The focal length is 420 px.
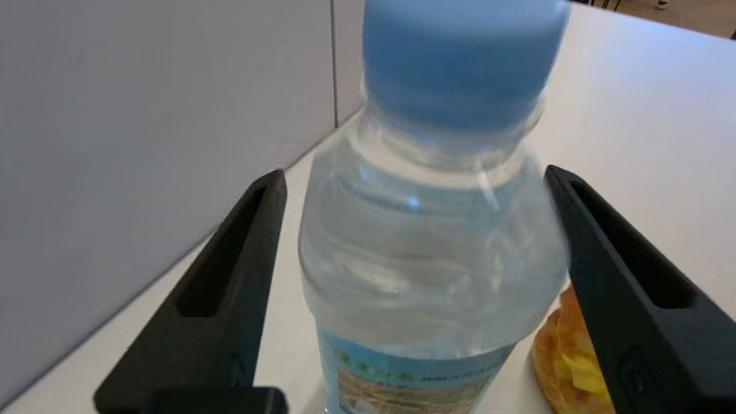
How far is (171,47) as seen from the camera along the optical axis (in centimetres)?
19.4

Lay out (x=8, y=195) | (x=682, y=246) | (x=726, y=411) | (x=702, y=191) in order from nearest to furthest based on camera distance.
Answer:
1. (x=726, y=411)
2. (x=8, y=195)
3. (x=682, y=246)
4. (x=702, y=191)

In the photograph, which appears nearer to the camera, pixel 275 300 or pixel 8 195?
pixel 8 195

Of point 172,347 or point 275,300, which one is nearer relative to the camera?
point 172,347

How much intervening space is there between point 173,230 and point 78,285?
5.2 centimetres

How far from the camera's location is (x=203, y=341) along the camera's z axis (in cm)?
7.1

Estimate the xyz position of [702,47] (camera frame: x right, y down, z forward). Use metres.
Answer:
(0.398, -0.190, 0.476)

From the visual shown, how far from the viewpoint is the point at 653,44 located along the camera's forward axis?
47.6 cm

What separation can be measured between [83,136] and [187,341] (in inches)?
5.83

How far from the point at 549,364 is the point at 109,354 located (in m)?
0.212

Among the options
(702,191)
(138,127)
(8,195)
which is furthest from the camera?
(702,191)

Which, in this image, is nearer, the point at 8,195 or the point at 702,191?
the point at 8,195

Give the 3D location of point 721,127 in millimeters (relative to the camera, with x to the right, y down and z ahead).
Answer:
(318, -72, 361)

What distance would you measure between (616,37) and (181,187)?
0.514 m

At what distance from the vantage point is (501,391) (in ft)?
0.662

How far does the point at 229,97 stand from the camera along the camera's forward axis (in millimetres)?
236

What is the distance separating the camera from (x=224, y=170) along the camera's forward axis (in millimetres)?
257

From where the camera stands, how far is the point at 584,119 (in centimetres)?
36.7

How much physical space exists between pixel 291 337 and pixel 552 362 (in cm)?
12.7

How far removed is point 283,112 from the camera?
0.281 metres

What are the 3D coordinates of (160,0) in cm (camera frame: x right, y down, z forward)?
(-8.9, -8.8, 18.2)

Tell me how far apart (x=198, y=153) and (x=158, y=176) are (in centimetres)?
2.5

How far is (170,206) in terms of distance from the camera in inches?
9.16
